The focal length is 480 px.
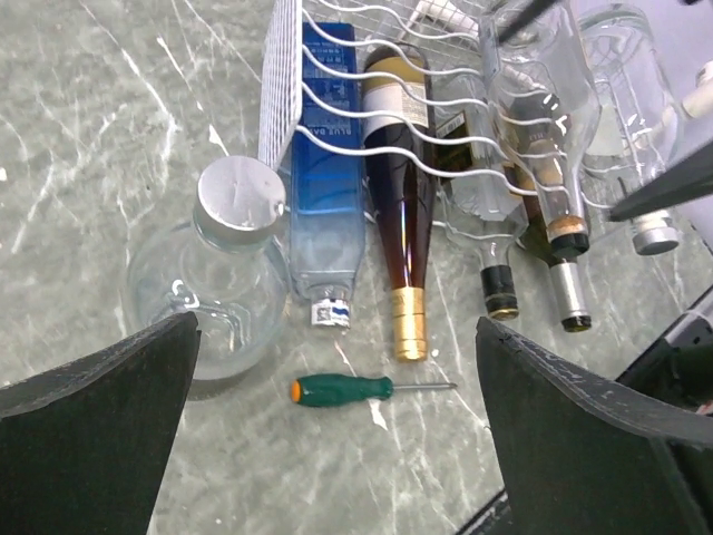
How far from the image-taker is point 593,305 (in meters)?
0.57

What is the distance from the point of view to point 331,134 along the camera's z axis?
16.63 inches

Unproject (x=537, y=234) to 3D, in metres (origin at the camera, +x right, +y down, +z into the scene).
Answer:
(0.195, -0.035, 0.519)

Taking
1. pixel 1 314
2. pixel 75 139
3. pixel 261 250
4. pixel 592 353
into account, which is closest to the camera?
pixel 261 250

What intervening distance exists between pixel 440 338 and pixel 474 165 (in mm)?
173

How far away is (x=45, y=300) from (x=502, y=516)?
0.42 meters

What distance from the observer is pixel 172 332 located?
0.425 ft

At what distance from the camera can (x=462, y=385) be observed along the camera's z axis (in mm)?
459

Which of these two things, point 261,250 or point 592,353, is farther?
point 592,353

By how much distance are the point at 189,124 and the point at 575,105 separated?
34.7 cm

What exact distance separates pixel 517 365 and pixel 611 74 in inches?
17.51

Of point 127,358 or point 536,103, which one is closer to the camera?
point 127,358

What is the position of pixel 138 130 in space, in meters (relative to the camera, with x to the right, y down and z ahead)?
(-0.199, -0.124, 0.436)

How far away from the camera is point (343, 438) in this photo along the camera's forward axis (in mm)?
397

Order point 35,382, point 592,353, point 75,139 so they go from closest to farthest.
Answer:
point 35,382
point 75,139
point 592,353

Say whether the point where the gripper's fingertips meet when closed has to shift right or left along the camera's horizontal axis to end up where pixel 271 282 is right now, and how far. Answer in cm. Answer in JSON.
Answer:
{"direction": "left", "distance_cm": 4.0}

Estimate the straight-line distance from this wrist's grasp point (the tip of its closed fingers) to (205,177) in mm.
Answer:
76

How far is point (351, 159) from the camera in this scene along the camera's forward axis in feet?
1.34

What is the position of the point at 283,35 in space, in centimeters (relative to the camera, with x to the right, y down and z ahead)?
(-6.1, -19.5, 40.2)

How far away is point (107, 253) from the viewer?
1.258 ft

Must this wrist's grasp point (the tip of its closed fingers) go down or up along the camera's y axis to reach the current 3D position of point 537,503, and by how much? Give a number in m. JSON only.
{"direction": "down", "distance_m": 0.030}

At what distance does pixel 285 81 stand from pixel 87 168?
0.19m

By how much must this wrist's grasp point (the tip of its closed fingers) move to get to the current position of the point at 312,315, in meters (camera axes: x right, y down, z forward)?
(-0.027, 0.019, 0.220)

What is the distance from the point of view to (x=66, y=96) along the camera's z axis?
0.42 meters

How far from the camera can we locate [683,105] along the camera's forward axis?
61.5 centimetres

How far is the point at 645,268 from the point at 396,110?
1.358 feet
